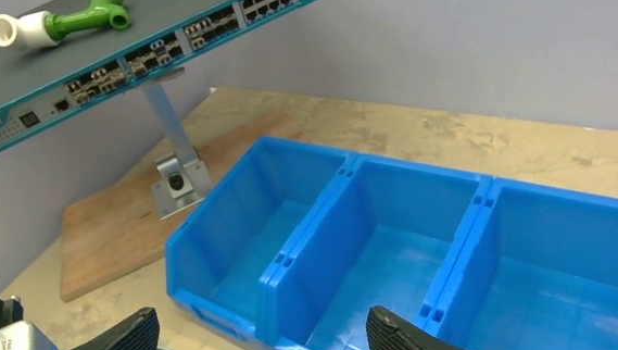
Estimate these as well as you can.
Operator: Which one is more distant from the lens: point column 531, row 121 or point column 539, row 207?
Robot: point column 531, row 121
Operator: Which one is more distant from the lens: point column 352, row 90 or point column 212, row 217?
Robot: point column 352, row 90
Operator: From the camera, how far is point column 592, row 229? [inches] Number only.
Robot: 18.0
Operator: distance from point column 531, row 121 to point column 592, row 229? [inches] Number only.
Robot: 11.2
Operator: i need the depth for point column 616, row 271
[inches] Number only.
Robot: 18.7
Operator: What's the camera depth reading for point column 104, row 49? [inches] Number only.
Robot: 19.0
